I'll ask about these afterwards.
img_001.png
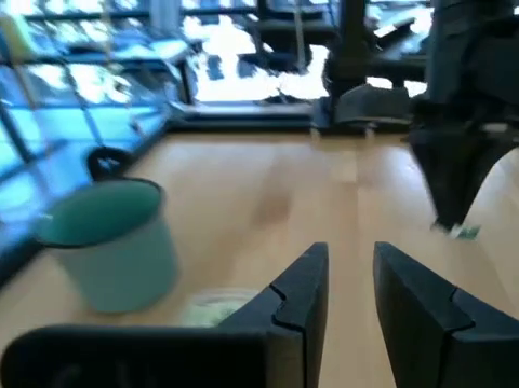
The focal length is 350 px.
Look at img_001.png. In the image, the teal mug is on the left.
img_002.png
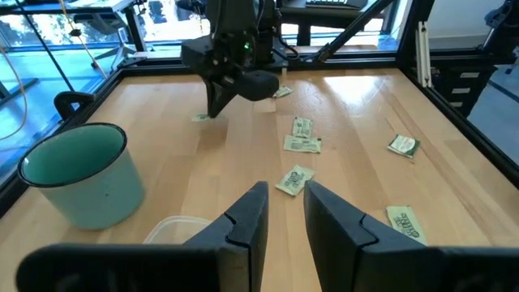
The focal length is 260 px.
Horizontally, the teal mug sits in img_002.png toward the left.
